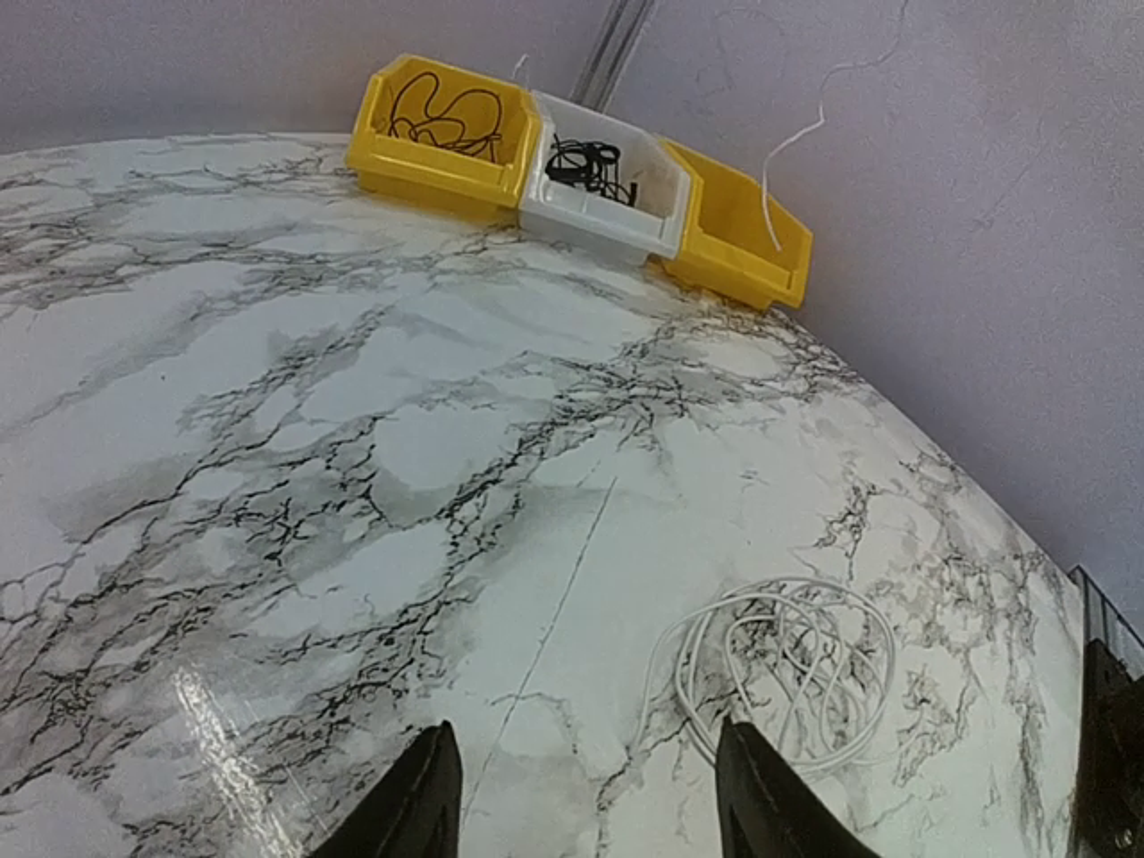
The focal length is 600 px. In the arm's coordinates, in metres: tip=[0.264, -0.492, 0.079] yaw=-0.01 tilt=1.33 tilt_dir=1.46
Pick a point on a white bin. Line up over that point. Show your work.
White bin: at (562, 213)
Spot straight below the gripper: (486, 831)
Offset right in the picture ~ -0.004 m
Offset up in the picture ~ 0.360 m
Picture right, in the arm's axes = (cos(yaw), sin(yaw)) = (cos(-0.01), sin(-0.01)) = (1.000, -0.010)
Picture up, in the arm's axes = (-sin(yaw), cos(yaw)) = (0.010, 1.000)
Move = offset right * picture right + offset up * picture up = -0.004 * (1.000, -0.010) + 0.360 * (0.010, 1.000) = (0.000, 0.360) m
Goal = tip + move = (0.264, -0.492) + (0.000, 0.360) = (0.264, -0.132) m
Distance to move = sqrt(0.000**2 + 0.360**2) = 0.360 m
Lined up already (within 0.02 m)? 0.360 >= 0.02, so no
